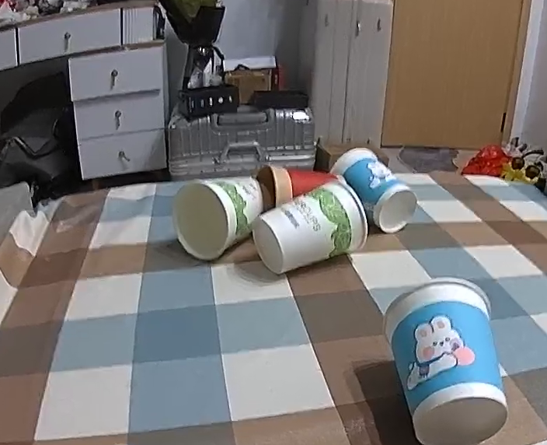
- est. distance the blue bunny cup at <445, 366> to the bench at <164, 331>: 207 millimetres
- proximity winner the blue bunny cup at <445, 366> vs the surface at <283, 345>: the blue bunny cup at <445, 366>
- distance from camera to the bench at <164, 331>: 344 millimetres
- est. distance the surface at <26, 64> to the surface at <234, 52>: 920 millimetres
